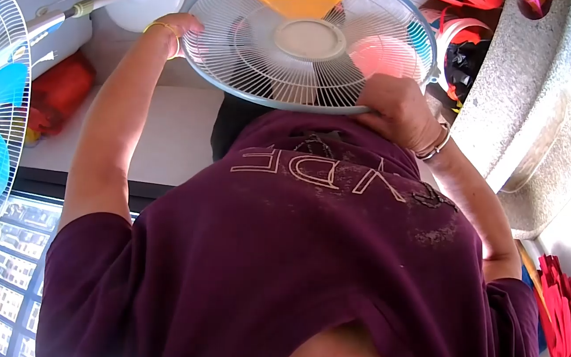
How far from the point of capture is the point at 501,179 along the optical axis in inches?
18.75

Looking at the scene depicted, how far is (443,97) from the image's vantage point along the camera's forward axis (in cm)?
89.2

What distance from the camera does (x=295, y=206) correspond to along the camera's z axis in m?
0.167

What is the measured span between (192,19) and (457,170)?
0.448 m

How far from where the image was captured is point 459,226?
0.556 feet

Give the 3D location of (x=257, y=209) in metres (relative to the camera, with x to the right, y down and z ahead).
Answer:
(-0.017, 0.019, 0.164)

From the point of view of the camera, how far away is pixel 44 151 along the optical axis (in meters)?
0.709

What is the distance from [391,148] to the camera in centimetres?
30.8

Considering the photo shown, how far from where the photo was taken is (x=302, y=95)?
38.7 centimetres

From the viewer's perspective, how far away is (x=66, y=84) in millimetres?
785

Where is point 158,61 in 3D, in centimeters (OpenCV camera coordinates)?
(-17.1, -16.7, 32.5)

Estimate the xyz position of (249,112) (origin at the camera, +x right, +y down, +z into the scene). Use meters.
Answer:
(-0.066, -0.124, 0.497)

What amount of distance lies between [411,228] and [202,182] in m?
0.149

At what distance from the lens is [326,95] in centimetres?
39.4

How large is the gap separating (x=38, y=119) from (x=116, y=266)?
88.5 cm
